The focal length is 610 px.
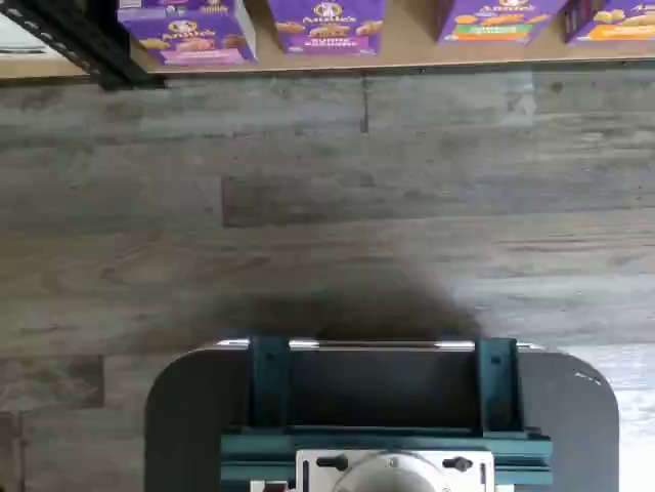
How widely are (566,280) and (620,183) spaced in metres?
0.17

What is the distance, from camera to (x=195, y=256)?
0.99 m

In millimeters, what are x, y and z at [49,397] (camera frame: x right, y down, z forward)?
(-461, 225, 1000)

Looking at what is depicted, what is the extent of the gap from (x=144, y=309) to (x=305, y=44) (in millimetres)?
487

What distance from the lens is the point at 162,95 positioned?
98.9 centimetres

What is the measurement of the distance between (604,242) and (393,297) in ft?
1.12

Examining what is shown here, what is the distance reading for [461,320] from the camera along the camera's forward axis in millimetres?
982

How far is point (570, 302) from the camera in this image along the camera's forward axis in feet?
3.21

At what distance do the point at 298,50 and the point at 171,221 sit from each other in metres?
0.34

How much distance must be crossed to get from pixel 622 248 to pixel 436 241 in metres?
0.29

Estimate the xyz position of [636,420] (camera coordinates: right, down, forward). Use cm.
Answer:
(46.9, 25.6, 97.3)

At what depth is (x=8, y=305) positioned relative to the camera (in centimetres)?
99.9

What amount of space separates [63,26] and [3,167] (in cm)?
29.6

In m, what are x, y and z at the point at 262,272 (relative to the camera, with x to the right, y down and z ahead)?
(-0.119, 0.024, 0.990)

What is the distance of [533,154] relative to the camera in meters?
0.98

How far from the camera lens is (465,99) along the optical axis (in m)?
0.98

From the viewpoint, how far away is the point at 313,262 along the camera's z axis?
38.84 inches

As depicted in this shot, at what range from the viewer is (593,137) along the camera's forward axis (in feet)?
3.19
